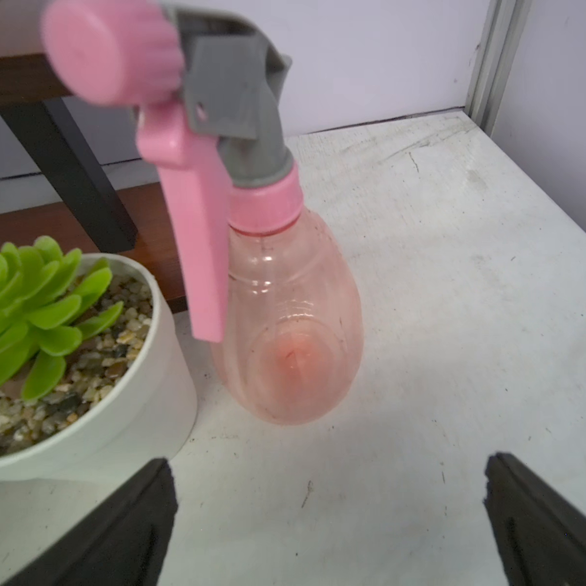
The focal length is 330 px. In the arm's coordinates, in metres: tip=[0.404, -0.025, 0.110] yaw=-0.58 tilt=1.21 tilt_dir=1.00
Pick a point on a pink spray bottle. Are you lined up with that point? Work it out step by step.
Pink spray bottle: pixel (214, 102)
Going straight down, the gripper lands at: (336, 533)
Offset right in the picture ≈ -0.023 m
Offset up in the picture ≈ 0.048 m
Picture right, in the arm's axes = (cos(yaw), sin(yaw)) = (cos(-0.58), sin(-0.58)) = (0.836, -0.548)
Picture up, in the arm's axes = (-sin(yaw), cos(yaw)) = (0.548, 0.836)
Move = offset right · picture right + offset up · picture up = -0.023 · (0.836, -0.548) + 0.048 · (0.548, 0.836) = (0.007, 0.053) m
Goal = tip + move = (0.404, -0.025) + (0.007, 0.053) = (0.411, 0.028) m
Length of the move = √(0.007² + 0.053²) = 0.053 m
Lined up (within 0.02 m)? 0.053 ≥ 0.02, so no
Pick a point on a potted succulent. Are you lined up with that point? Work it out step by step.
Potted succulent: pixel (35, 340)
Going straight down, the gripper lands at: (336, 533)
Offset right in the picture ≈ -0.107 m
Offset up in the picture ≈ 0.040 m
Picture right, in the arm's axes = (cos(yaw), sin(yaw)) = (cos(-0.58), sin(-0.58)) = (0.836, -0.548)
Picture up, in the arm's axes = (-sin(yaw), cos(yaw)) = (0.548, 0.836)
Move = offset right · picture right + offset up · picture up = -0.107 · (0.836, -0.548) + 0.040 · (0.548, 0.836) = (-0.068, 0.092) m
Goal = tip + move = (0.404, -0.025) + (-0.068, 0.092) = (0.336, 0.067) m
Length of the move = √((-0.068)² + 0.092²) = 0.114 m
Lined up (within 0.02 m)? 0.114 ≥ 0.02, so no
